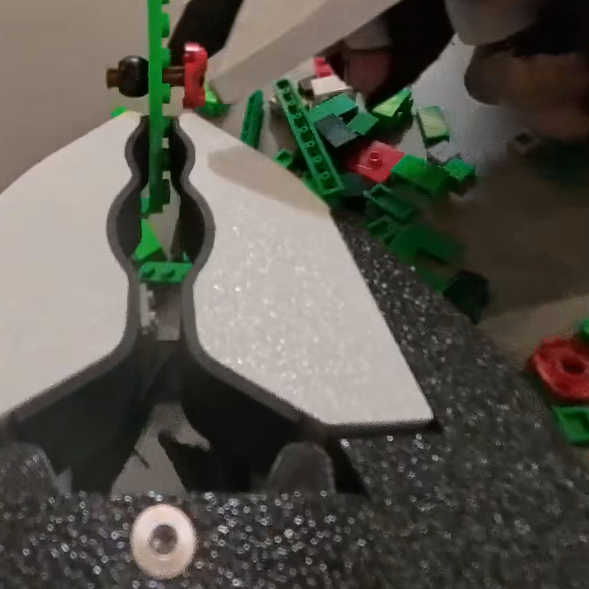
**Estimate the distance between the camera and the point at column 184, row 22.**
12.6cm

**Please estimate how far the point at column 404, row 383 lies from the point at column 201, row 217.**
4.0cm

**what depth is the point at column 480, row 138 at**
21.3cm

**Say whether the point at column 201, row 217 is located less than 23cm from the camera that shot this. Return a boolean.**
true

